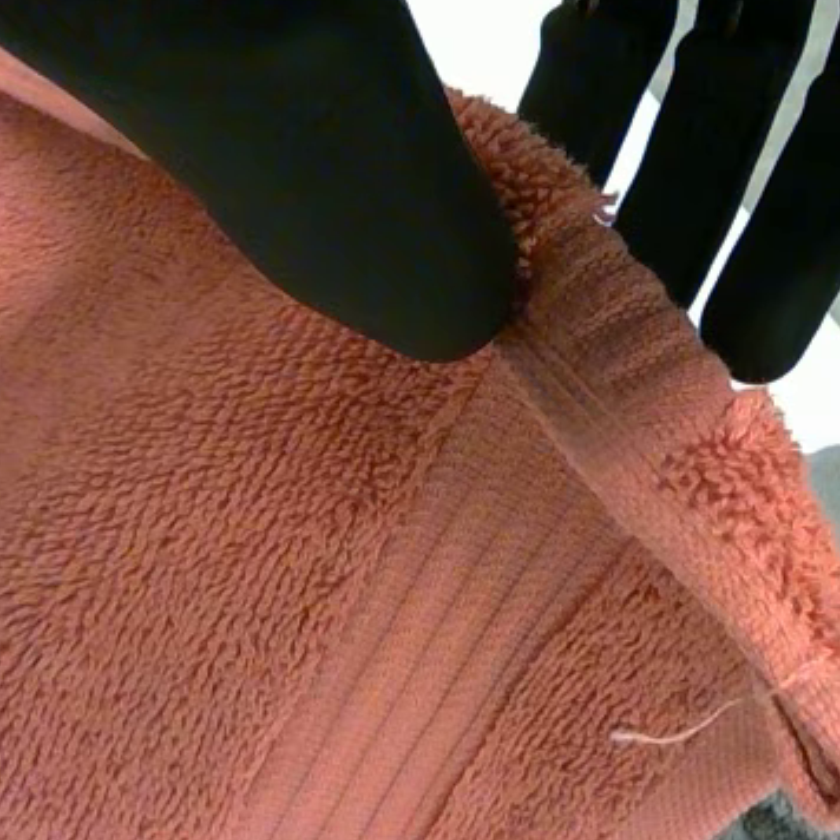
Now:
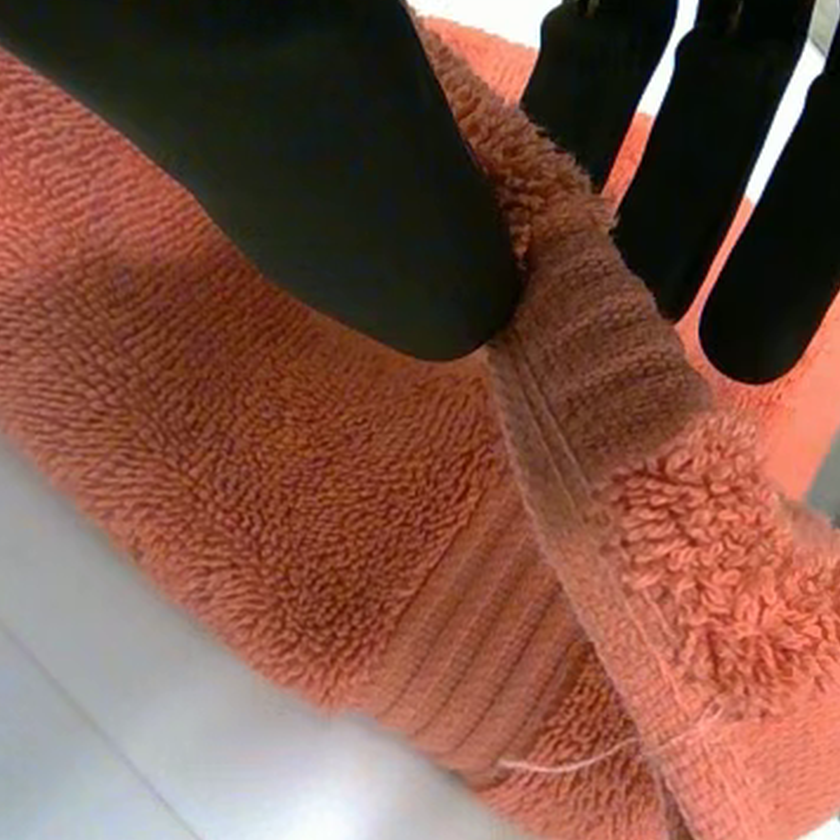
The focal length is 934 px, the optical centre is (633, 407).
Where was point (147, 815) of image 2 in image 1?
out of view
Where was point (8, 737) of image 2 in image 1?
out of view
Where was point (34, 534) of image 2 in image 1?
out of view
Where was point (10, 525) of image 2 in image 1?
out of view
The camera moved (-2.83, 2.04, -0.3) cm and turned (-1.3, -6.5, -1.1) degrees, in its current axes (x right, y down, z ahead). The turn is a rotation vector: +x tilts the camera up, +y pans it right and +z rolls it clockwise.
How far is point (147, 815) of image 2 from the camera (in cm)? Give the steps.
Same point in image 1: out of view, so can't triangulate
Depth by eye ≈ 13.9 cm
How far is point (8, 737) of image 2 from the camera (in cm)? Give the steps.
Same point in image 1: out of view, so can't triangulate
Depth by eye ≈ 13.1 cm
